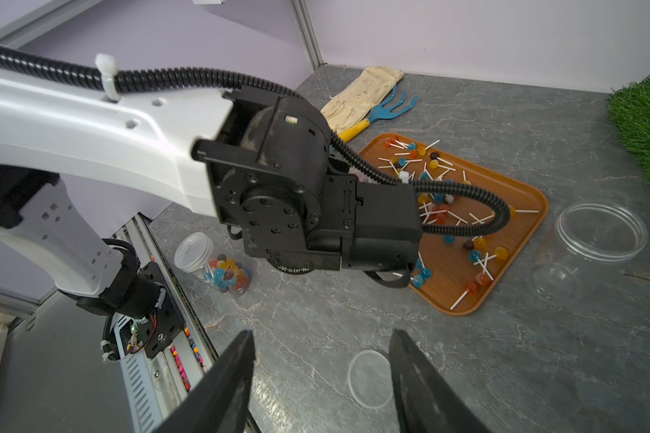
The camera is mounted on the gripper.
Prompt: If the wide empty jar were turned to face the candies, would it be facing to the right or left in the photo?
Response: Left.

Prompt: Where should a highlight box go to cover the wide empty jar, right or left?
Response: Right.

Prompt: Because of the candies, which side of the frame is the safe lane, left or right?
Response: Left.

Prompt: Using a camera frame where z increases straight out from the lens, is the z value of the wide empty jar larger than that of the candies?
Response: No.

Prompt: Suppose scene points in front of the lens get negative z values. Which object's z is the minimum of the two, the candies or the wide empty jar?
Response: The candies.

